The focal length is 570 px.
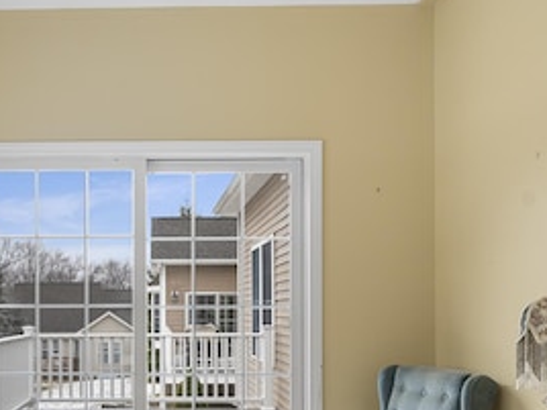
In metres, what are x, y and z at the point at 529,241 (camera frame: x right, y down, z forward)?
(1.05, 0.18, 2.75)

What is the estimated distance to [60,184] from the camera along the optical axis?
321 centimetres

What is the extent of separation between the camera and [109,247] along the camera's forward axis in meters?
3.21

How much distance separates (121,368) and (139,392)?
0.58ft

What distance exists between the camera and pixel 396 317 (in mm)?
3398

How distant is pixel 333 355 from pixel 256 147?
1.25 meters

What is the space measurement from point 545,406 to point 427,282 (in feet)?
3.39

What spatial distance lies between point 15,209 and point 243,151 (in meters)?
1.36

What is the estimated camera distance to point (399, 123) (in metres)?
3.56

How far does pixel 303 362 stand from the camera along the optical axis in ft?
11.0

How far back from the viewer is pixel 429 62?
365 cm

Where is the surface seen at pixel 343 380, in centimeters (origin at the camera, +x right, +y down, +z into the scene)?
(38, 100, 328)

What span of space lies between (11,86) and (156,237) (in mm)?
1202

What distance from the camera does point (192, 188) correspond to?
3451 millimetres

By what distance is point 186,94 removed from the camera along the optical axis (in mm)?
3336

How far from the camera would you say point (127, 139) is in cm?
322

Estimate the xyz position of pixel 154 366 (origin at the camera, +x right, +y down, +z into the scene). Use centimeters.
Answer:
(-71, 97, 328)

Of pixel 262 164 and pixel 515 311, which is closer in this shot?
pixel 515 311

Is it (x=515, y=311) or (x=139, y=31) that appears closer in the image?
(x=515, y=311)

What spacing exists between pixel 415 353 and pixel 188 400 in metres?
1.31

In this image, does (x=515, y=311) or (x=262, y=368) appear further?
(x=262, y=368)
